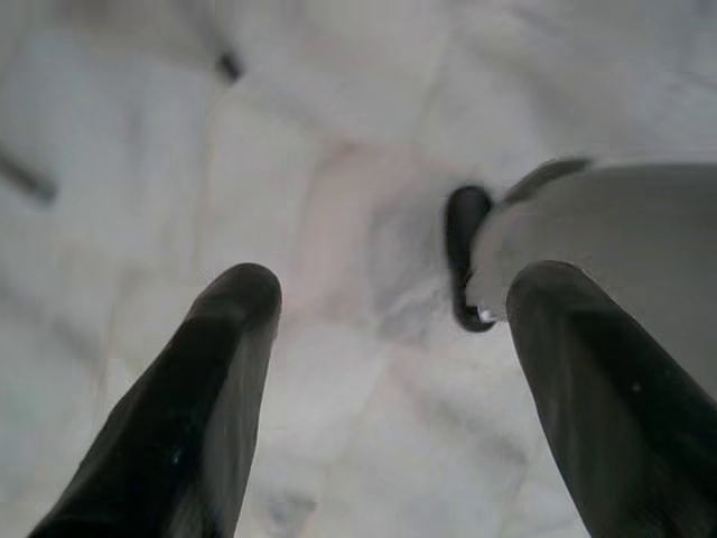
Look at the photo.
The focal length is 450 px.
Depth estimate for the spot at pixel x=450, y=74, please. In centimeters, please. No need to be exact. 54cm
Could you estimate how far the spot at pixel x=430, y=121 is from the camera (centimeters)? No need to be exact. 55cm
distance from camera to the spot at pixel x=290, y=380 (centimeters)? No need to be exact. 62cm
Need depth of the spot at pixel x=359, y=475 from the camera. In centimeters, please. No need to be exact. 64cm
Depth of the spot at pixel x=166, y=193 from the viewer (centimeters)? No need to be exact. 59cm
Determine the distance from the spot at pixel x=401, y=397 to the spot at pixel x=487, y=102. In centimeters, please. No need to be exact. 39cm
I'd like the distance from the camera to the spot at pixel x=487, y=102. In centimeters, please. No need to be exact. 54cm
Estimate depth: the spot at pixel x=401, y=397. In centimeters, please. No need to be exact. 62cm
